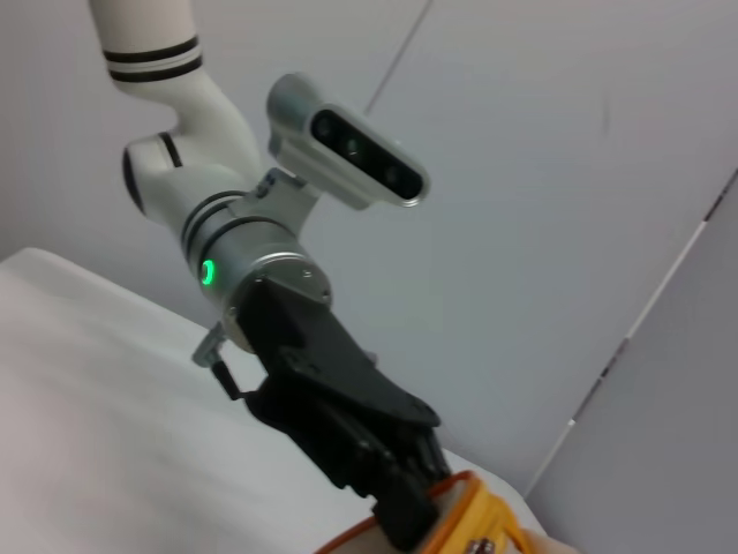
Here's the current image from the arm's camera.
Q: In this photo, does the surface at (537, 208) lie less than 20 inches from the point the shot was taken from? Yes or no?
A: No.
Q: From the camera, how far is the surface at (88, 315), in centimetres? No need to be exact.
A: About 67 centimetres.
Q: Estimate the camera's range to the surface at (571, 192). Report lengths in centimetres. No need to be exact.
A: About 84 centimetres.
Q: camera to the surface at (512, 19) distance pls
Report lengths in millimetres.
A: About 769 millimetres.
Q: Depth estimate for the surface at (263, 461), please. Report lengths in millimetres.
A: About 605 millimetres.
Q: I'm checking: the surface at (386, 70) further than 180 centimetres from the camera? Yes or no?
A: No.
